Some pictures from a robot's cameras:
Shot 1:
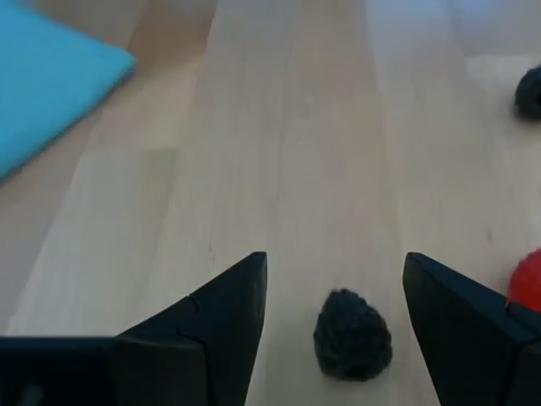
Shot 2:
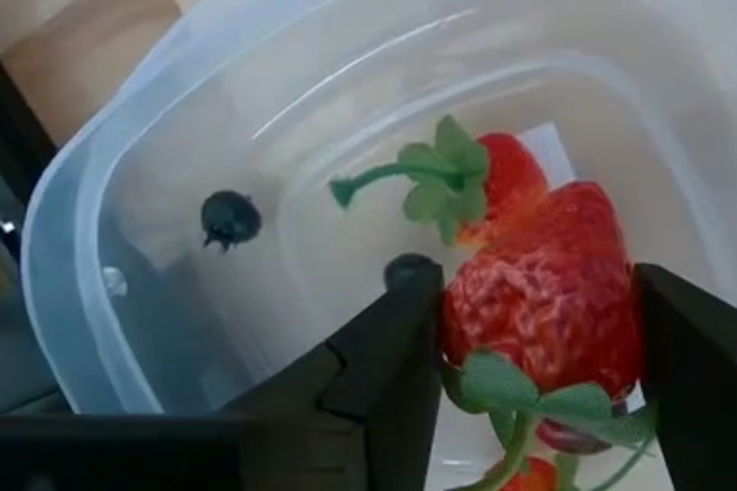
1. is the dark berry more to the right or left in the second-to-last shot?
Right
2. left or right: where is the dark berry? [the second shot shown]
Left
